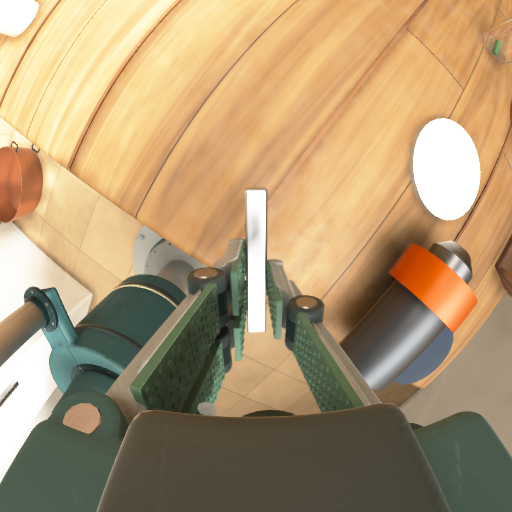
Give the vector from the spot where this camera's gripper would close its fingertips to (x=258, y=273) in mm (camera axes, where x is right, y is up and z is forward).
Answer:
(1, 9, 11)

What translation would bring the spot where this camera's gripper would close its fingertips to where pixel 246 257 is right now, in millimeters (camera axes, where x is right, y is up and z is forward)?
(-7, 21, 7)

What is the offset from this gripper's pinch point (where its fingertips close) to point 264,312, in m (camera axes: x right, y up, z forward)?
(0.007, -0.024, 0.022)

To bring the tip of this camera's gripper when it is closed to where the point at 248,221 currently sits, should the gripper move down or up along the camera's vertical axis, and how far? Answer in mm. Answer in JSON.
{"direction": "up", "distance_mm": 47}

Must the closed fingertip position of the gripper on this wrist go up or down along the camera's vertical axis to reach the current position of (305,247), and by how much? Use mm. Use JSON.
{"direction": "up", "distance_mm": 32}

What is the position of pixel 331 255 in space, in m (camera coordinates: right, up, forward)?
(0.094, 0.001, 0.294)

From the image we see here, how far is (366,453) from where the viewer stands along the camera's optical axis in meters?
0.016

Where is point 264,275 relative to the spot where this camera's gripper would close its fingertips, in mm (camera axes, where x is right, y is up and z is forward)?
(6, 7, 12)

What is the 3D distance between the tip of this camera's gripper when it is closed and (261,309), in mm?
30

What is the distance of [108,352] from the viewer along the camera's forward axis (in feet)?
1.132

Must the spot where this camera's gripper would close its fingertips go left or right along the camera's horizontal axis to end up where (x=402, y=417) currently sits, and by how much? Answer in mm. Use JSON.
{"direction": "right", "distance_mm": 15}

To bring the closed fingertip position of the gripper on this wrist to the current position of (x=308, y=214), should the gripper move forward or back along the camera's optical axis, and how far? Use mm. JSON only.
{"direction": "forward", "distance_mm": 104}

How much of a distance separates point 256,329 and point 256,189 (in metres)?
0.115

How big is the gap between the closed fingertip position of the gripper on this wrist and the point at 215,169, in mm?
155

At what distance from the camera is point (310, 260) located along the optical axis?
296 mm

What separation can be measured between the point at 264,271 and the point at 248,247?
0.074 ft

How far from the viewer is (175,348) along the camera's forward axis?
68 mm

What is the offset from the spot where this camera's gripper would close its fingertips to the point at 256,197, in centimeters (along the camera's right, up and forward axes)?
(0.0, 6.3, -0.7)

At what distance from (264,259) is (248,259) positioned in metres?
0.012

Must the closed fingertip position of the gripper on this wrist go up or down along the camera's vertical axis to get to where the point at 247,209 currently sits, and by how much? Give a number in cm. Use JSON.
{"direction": "up", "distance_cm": 5.5}
